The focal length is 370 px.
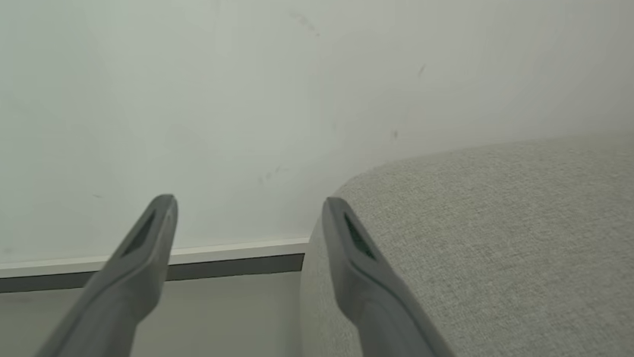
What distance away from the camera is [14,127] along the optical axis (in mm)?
491

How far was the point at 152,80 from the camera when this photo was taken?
495mm

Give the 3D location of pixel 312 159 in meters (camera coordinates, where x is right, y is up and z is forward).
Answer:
(-0.011, 0.031, 0.591)

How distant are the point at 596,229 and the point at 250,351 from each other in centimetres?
47.9

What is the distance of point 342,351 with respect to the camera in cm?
23.1

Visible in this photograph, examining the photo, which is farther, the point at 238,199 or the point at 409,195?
the point at 238,199

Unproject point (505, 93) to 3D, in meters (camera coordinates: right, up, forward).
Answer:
(0.269, 0.123, 0.584)

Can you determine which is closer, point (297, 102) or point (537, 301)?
point (537, 301)

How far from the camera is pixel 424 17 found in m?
0.513

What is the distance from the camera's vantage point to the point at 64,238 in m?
0.597

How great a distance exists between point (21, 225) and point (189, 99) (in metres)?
0.396

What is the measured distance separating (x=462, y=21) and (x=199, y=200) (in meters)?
0.464

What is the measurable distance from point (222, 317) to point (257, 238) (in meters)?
0.148

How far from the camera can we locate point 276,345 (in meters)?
0.564

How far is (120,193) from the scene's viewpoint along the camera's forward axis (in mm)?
571

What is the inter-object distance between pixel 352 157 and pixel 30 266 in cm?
62.1

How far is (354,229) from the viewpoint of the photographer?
0.318 feet

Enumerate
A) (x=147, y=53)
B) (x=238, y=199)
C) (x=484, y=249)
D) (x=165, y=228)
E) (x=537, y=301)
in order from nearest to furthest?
(x=165, y=228) < (x=537, y=301) < (x=484, y=249) < (x=147, y=53) < (x=238, y=199)

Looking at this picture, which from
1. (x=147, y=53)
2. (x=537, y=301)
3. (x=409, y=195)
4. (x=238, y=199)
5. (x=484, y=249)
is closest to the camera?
(x=537, y=301)

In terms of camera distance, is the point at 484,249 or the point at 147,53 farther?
the point at 147,53

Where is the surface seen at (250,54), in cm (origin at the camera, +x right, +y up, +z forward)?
(-9.2, 17.1, 50.0)

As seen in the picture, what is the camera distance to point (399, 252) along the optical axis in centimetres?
24.7

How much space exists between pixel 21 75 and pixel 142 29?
194mm
